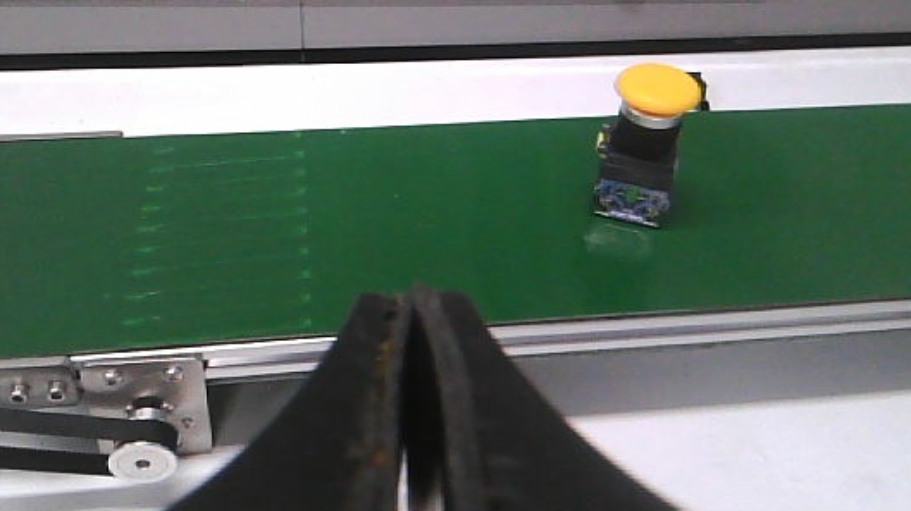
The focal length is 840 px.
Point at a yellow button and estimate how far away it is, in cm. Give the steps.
Pixel: (662, 90)
Endpoints: (617, 90), (700, 90)
Span in the image = 700 − 617 = 83 px
Actual span ≈ 3.8 cm
Distance from the camera = focal length × actual span / span in the image = 840 × 3.8 / 83 = 38.5 cm
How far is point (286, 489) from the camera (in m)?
0.07
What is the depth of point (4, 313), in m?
0.36
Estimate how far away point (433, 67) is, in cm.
65.9
